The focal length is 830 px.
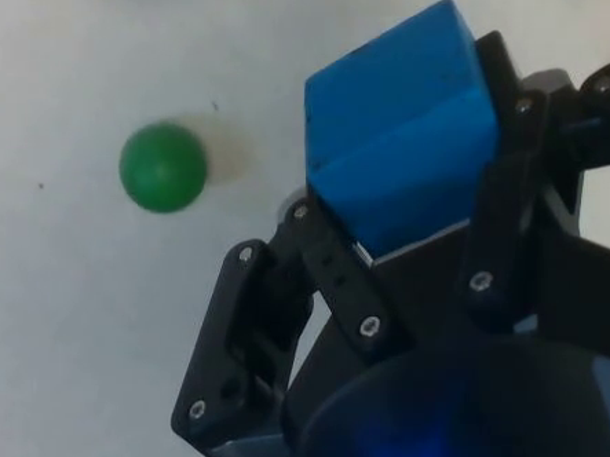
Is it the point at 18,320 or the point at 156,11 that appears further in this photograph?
the point at 18,320

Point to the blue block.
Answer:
[404,146]

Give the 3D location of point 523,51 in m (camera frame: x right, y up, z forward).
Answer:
(0.103, 0.083, 0.394)

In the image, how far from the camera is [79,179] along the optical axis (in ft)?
1.501

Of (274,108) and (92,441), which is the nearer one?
(274,108)

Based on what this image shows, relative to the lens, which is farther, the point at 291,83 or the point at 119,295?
the point at 119,295

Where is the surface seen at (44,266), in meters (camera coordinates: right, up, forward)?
(-0.154, -0.022, 0.500)

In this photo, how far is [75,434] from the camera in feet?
1.975

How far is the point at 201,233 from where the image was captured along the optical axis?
0.476m

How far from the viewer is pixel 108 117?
1.413 feet

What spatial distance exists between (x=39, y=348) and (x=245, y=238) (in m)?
0.171

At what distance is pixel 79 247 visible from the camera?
0.489m

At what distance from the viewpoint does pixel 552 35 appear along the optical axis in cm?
38.8

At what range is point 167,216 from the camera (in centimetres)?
47.0

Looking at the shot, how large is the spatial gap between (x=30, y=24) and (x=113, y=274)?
0.525 feet

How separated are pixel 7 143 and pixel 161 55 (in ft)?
0.338

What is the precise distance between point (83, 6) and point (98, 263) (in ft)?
0.531

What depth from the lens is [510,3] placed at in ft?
1.245
